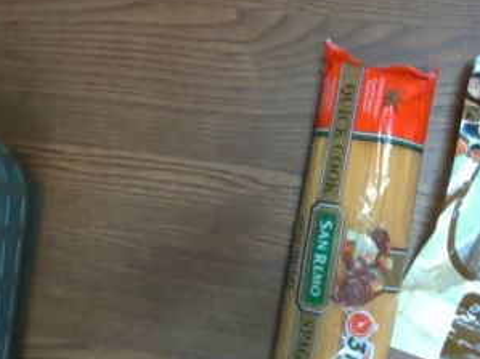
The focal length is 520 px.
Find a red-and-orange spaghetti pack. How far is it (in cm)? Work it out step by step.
Position in the image: (349, 250)
Endpoints: (292, 251), (403, 272)
Span in the image = √((403 − 292)² + (272 − 251)²) = 113 px
True span ≈ 8.1 cm
Distance = focal length × true span / span in the image = 520 × 8.1 / 113 = 37.3 cm
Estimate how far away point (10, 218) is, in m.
0.364
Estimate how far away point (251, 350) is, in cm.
41.6
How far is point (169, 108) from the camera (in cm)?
41.9
